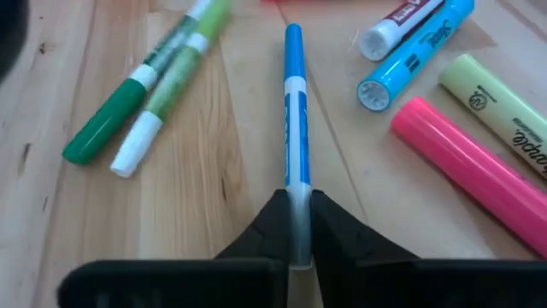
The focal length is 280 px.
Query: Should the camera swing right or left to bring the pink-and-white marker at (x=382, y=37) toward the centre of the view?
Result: Right.
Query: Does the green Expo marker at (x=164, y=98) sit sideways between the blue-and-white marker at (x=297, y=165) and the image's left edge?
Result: Yes.
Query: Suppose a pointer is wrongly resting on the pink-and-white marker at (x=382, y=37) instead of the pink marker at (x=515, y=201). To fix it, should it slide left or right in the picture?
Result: Right.
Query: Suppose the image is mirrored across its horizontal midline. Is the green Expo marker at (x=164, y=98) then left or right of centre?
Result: Left.
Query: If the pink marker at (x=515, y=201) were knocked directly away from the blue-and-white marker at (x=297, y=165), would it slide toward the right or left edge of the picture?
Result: Right.
